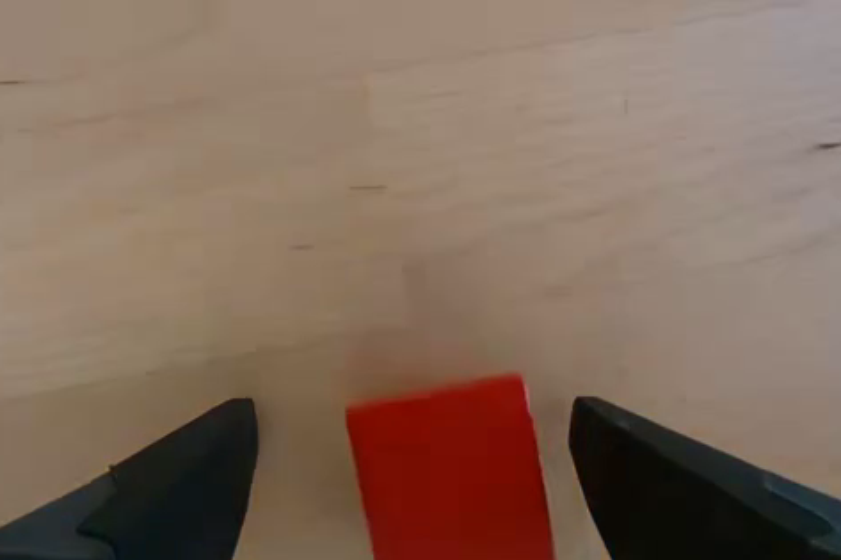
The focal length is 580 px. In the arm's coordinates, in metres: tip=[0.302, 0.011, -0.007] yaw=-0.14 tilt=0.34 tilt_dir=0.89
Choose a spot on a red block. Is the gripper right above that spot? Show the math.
Red block: pixel (452, 502)
Spot straight below the gripper: (403, 425)
Gap right in the image ≈ 0.001 m
Gap up in the image ≈ -0.005 m
Image right, in the arm's axes = (cos(yaw), sin(yaw)) = (cos(-0.14), sin(-0.14)) = (0.990, -0.140)
Image up, in the arm's axes = (-sin(yaw), cos(yaw)) = (0.140, 0.990)
Move = gap right × image right + gap up × image up = 0.001 × (0.990, -0.140) + (-0.005) × (0.140, 0.990) = (0.000, -0.005) m
New position = tip + move = (0.302, 0.011) + (0.000, -0.005) = (0.302, 0.006) m
Length of the move = √(0.000² + (-0.005)²) = 0.005 m
Lined up (within 0.02 m)? 0.005 < 0.02, so yes
